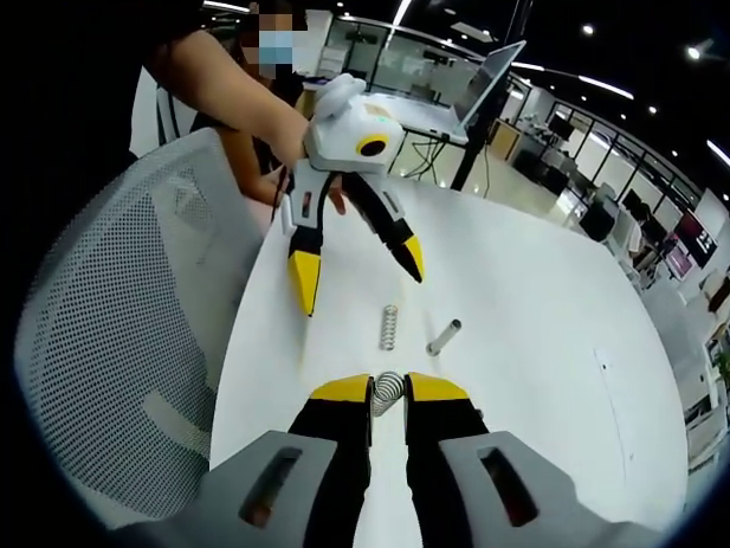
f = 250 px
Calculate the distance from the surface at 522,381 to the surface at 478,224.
About 347 mm.
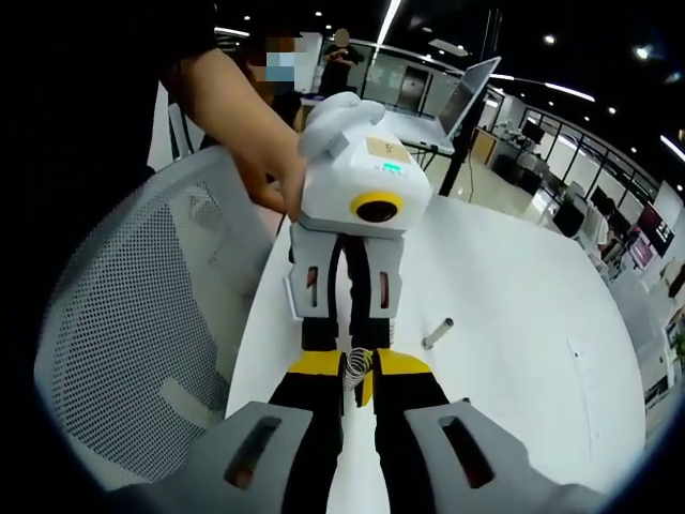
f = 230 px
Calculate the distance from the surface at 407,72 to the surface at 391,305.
About 5525 mm.
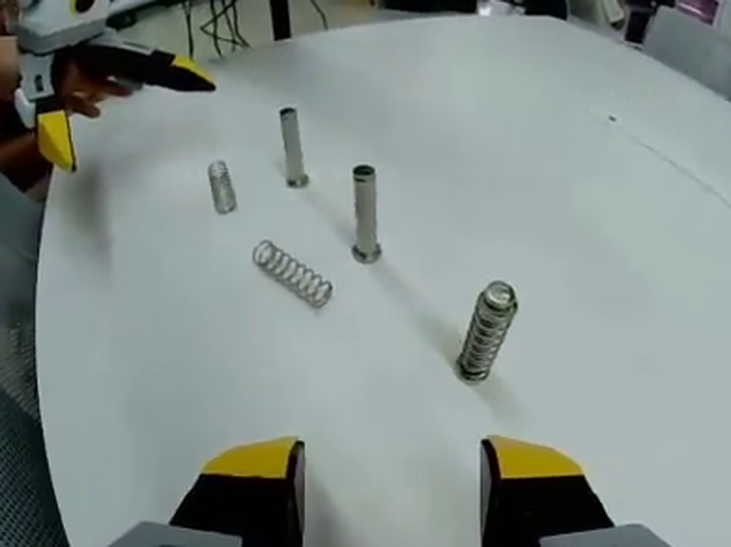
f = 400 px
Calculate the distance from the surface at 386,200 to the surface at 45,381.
About 251 mm.
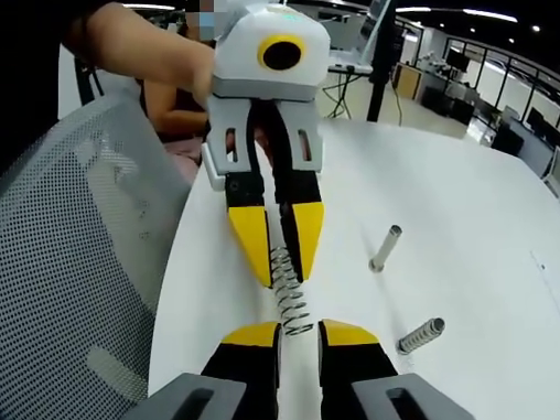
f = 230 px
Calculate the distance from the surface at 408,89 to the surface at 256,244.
About 5206 mm.
